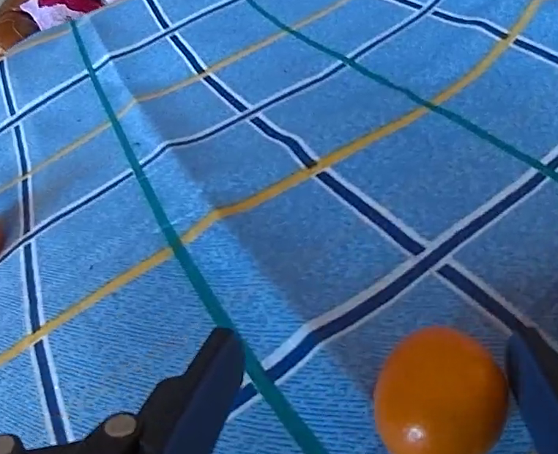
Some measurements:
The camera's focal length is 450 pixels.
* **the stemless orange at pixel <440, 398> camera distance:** 0.095 m.
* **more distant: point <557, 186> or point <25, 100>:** Point <25, 100>.
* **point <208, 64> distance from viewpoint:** 0.327 m.
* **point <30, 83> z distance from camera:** 0.335 m.
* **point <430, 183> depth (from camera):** 0.190 m.
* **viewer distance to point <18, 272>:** 0.212 m.
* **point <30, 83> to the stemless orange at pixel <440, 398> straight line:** 0.389 m.
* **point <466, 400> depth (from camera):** 0.093 m.
